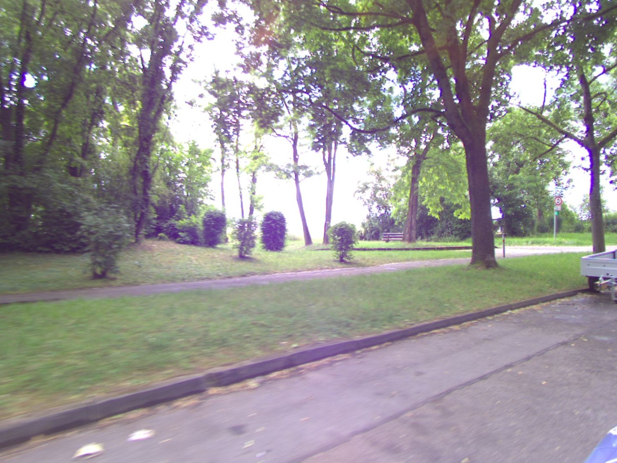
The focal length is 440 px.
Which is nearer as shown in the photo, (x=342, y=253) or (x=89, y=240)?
(x=89, y=240)

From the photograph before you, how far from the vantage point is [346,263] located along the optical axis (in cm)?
1560

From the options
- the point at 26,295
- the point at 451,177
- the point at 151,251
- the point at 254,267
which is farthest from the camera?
the point at 451,177

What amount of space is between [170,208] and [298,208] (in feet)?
37.3

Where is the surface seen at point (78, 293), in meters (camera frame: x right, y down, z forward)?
(-4.58, 1.19, 8.47)

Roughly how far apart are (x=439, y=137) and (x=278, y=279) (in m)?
8.62

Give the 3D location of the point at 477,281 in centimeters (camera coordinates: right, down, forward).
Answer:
(344, 98, 947)

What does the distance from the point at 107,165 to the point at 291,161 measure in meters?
13.7

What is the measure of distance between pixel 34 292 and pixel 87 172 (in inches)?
411

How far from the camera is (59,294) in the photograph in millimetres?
8240

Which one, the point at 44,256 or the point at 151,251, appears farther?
the point at 151,251

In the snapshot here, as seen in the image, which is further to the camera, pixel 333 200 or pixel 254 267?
pixel 333 200

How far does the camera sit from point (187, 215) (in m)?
20.2

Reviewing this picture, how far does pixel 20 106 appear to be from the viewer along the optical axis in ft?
44.4

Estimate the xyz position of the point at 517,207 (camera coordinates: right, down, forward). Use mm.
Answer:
(17277, -1968, 38445)

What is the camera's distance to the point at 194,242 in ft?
63.1

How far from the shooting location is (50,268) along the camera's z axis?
1105 cm

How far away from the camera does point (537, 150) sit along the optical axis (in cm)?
2015

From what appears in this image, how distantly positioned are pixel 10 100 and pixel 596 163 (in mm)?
20390

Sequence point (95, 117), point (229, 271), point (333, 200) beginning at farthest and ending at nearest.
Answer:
point (333, 200), point (95, 117), point (229, 271)

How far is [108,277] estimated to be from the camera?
10528mm

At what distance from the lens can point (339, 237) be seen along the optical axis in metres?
17.0

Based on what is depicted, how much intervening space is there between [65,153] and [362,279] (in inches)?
420
